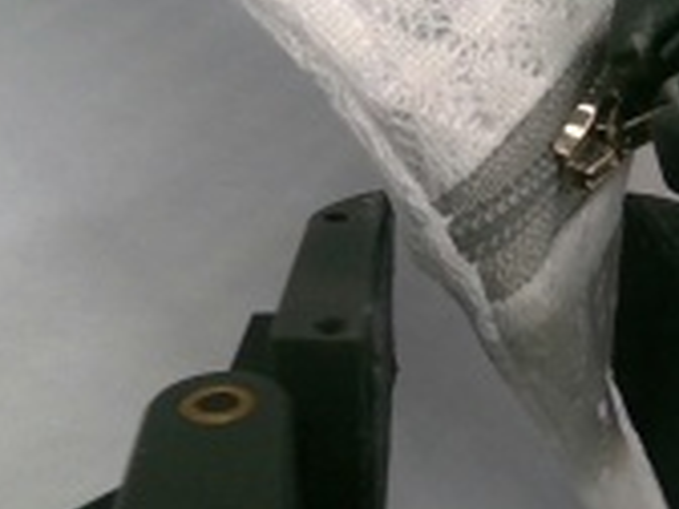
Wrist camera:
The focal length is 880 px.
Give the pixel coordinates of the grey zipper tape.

(x=515, y=199)

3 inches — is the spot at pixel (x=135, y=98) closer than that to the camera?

no

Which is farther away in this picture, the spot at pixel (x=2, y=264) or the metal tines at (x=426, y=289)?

not in frame

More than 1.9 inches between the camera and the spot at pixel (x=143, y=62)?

yes

